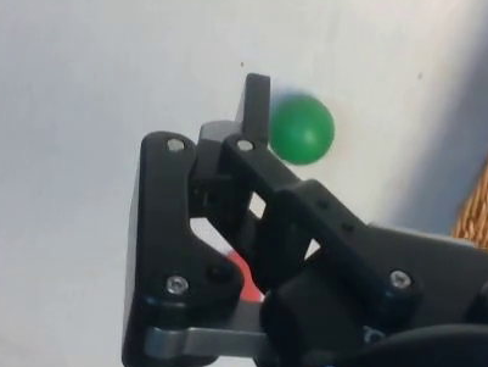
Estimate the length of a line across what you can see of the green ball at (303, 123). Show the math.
True size: about 4.6 cm
Opposite edges: (303, 93), (303, 165)
Apparent size = 165 - 93 = 72 px
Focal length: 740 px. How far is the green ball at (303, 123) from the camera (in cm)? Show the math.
Distance from the camera = focal length * true size / apparent size = 740 * 4.6 / 72 = 47.3 cm
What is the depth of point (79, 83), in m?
0.477
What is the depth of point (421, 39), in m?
0.457
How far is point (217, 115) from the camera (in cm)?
49.2
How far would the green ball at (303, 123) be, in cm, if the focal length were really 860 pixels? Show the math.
Distance from the camera = focal length * true size / apparent size = 860 * 4.6 / 72 = 54.9 cm
